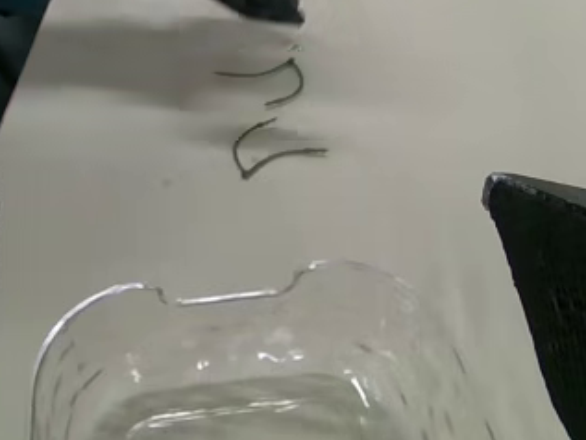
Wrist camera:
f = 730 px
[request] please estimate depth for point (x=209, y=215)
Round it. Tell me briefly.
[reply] In camera coordinates, point (x=209, y=215) has a depth of 38cm.
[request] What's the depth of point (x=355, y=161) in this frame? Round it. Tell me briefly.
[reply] The depth of point (x=355, y=161) is 41cm.
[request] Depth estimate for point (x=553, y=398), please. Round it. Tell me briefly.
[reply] The distance between the lens and point (x=553, y=398) is 9cm.
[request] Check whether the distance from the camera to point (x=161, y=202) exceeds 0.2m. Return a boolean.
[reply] true
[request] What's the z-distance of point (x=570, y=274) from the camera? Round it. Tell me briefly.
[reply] In camera coordinates, point (x=570, y=274) has a depth of 9cm.
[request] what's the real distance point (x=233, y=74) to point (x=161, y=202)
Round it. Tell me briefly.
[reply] The Euclidean distance from point (x=233, y=74) to point (x=161, y=202) measures 11cm.
